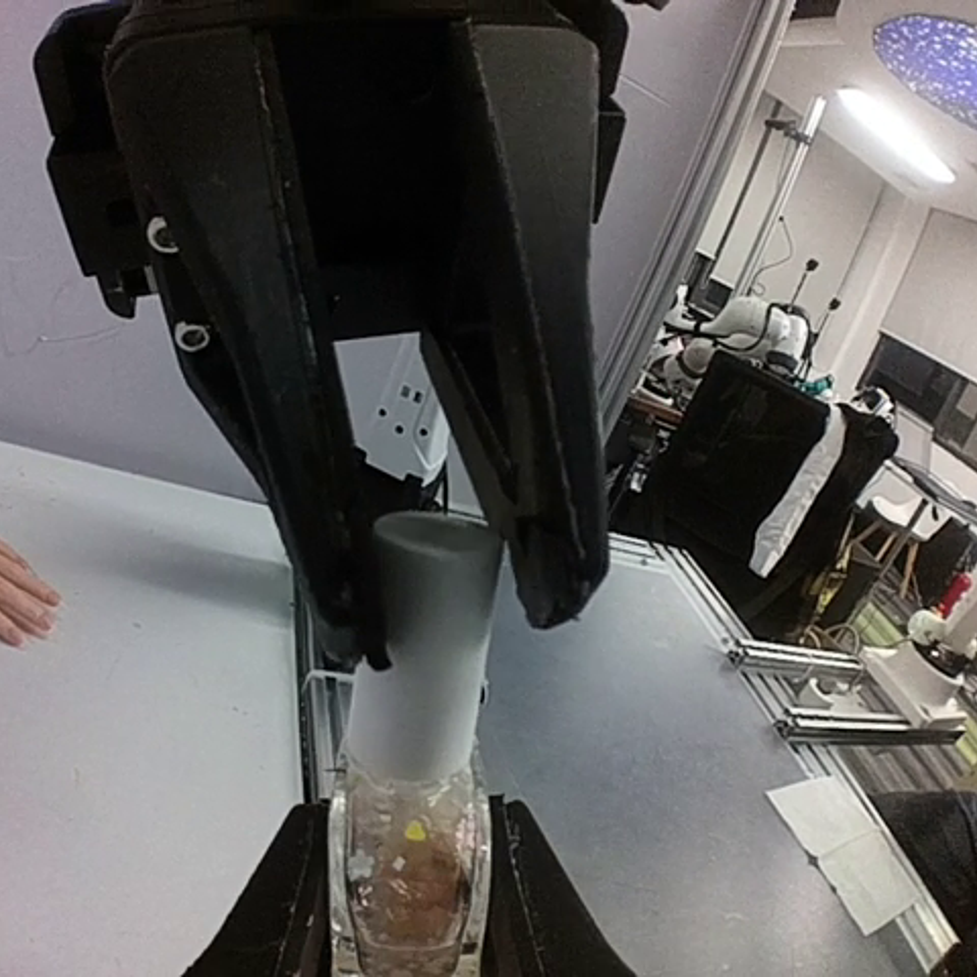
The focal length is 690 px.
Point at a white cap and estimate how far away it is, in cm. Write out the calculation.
Pixel: (412, 731)
Opposite edges: (405, 779), (442, 515)
Span in the image = sqrt((442 - 405)^2 + (779 - 515)^2) = 267 px
Physical span: about 3.3 cm
Distance from the camera = focal length * physical span / span in the image = 690 * 3.3 / 267 = 8.5 cm
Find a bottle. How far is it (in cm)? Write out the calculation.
Pixel: (412, 809)
Opposite edges: (345, 743), (473, 748)
Span in the image = sqrt((473 - 345)^2 + (748 - 743)^2) = 128 px
Physical span: about 1.6 cm
Distance from the camera = focal length * physical span / span in the image = 690 * 1.6 / 128 = 8.6 cm
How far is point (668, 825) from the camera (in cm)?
48.5
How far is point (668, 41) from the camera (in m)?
0.606
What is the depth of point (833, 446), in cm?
128.8
